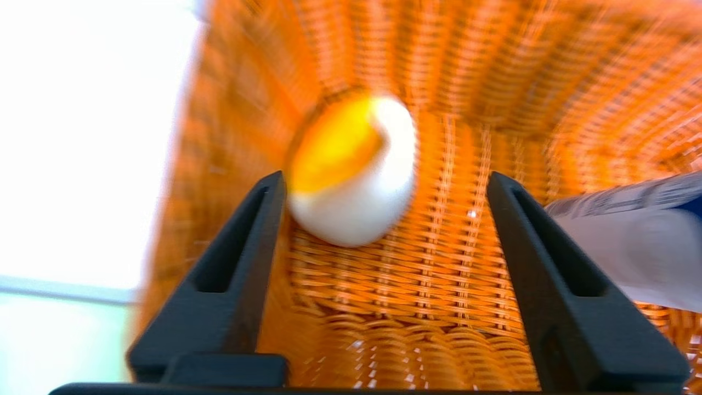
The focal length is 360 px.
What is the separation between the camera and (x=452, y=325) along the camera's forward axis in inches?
7.77

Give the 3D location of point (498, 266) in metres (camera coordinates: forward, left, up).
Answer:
(0.211, -0.086, -0.038)

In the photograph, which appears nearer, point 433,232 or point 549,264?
point 549,264

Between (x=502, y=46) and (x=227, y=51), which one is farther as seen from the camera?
(x=502, y=46)

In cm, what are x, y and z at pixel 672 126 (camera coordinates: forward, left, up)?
(21.0, -18.8, 4.5)

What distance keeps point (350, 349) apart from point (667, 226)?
0.13 m

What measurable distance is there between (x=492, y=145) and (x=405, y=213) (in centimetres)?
7.4

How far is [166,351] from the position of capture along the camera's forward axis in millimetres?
68

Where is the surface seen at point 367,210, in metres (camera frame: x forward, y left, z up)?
(0.172, -0.007, -0.004)

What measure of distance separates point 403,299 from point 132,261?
0.505 ft

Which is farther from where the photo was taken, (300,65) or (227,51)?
(300,65)

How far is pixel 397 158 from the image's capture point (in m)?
0.17

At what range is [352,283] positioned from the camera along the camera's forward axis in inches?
7.66

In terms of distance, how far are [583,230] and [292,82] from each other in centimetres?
15.4

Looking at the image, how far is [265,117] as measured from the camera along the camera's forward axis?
0.16m

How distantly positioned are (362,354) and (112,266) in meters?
0.15

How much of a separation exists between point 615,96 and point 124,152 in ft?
0.94

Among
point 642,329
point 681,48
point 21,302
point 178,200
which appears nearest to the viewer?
point 642,329

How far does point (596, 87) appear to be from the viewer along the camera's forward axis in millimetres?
193

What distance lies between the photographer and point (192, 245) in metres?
0.12

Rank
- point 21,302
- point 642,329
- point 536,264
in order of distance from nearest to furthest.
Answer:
1. point 642,329
2. point 536,264
3. point 21,302

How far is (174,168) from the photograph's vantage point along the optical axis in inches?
4.88

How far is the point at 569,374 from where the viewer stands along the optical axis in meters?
0.08
